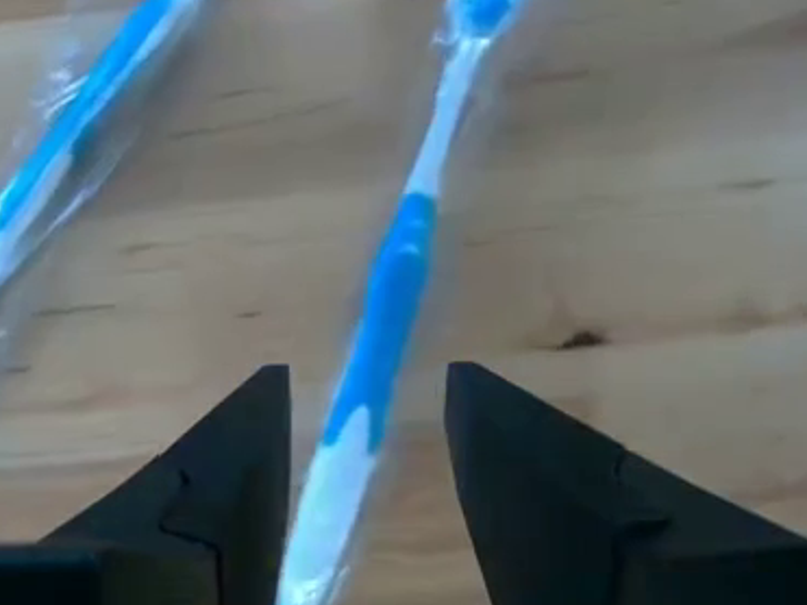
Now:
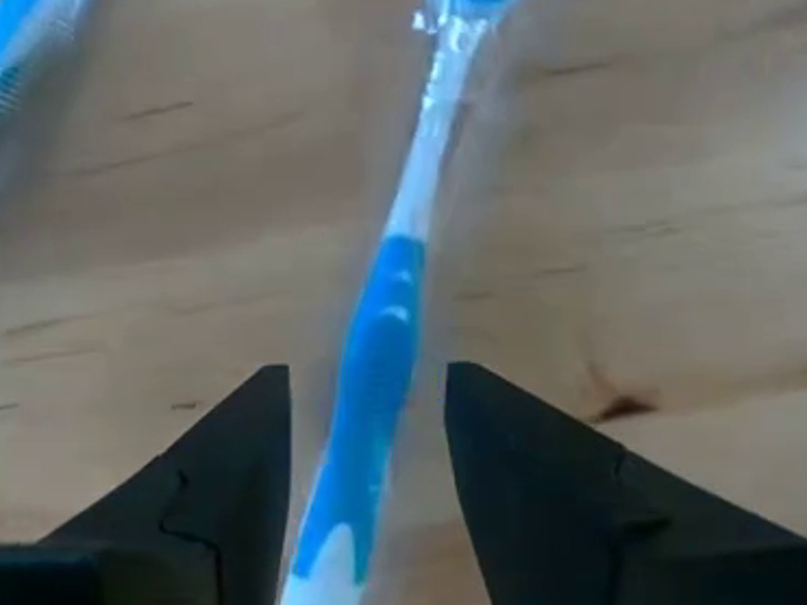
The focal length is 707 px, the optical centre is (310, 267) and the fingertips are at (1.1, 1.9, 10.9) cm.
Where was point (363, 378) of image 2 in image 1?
[384, 300]
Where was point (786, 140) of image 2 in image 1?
[722, 136]
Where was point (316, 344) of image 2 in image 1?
[351, 271]
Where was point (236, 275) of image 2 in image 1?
[295, 216]
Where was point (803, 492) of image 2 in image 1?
[726, 421]
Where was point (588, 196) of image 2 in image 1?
[565, 172]
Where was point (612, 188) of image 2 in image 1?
[583, 168]
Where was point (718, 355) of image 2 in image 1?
[660, 304]
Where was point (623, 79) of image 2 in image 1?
[594, 86]
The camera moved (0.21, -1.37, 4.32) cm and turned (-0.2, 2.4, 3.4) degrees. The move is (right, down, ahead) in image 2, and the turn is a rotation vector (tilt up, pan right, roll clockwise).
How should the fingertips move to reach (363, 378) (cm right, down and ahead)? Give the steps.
Match in image 1: (384, 300)
Lens distortion: small
Without the rotation = (384, 300) rotated by (0.2, -2.4, -3.4) degrees = (356, 294)
Parallax in y = 294 - 378 = -84 px
Pixels from centre = 294 - 267 = 27 px
Depth = (focal length × move down - pixels from centre × move ahead) / parallax = (707 × (-1.37) - 27 × 4.32) / (-84) = (-968.59 - 116.64) / (-84) = -1085.23 / (-84) = 12.9 cm
Right of the camera = (x - centre x) × depth / focal length = (363 - 310) × 12.9 / 707 = 1.0 cm
Down from the camera = (y - centre y) × depth / focal length = (378 - 267) × 12.9 / 707 = 2.0 cm
From the fingertips = (right, down, depth) - fingertips = (1.0, 2.0, 12.9) - (1.1, 1.9, 10.9) = (-0.1, 0.1, 2.0) cm
If I closed now, would that point be between the fingertips? no
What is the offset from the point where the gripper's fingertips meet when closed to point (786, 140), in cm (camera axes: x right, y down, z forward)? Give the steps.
Match in image 1: (722, 136)
Lens distortion: small
Without the rotation = (722, 136) rotated by (0.2, -2.4, -3.4) degrees = (675, 114)
Parallax in x = 675 - 786 = -111 px
Pixels from centre = 675 - 310 = 365 px
Depth = (focal length × move right - pixels from centre × move ahead) / parallax = (707 × 0.21 - 365 × 4.32) / (-111) = (148.47 - 1576.8) / (-111) = -1428.33 / (-111) = 12.9 cm
Right of the camera = (x - centre x) × depth / focal length = (786 - 310) × 12.9 / 707 = 8.7 cm
Down from the camera = (y - centre y) × depth / focal length = (140 - 267) × 12.9 / 707 = -2.3 cm
From the fingertips = (right, down, depth) - fingertips = (8.7, -2.3, 12.9) - (1.1, 1.9, 10.9) = (7.6, -4.2, 2.0) cm
If I closed now, would that point be between the fingertips? no
